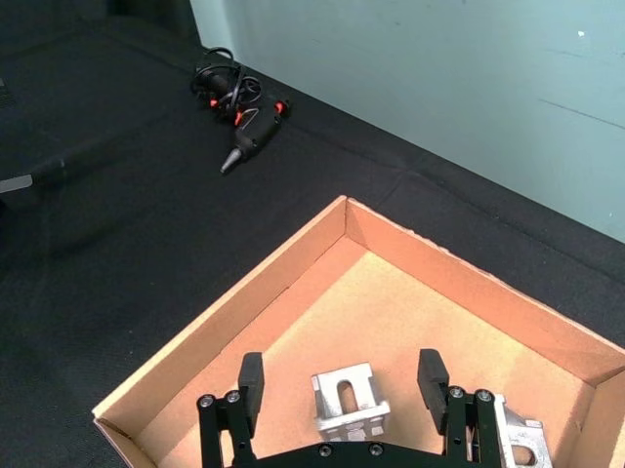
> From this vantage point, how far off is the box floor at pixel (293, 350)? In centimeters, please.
Around 24.4 cm.
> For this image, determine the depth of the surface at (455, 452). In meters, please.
Estimated at 0.120 m.
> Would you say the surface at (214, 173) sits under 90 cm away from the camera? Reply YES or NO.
YES
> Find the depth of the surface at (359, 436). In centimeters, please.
That's 20.7 cm.
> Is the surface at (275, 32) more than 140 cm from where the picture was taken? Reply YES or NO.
NO
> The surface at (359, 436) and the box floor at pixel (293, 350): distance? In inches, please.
They're about 2.5 in apart.
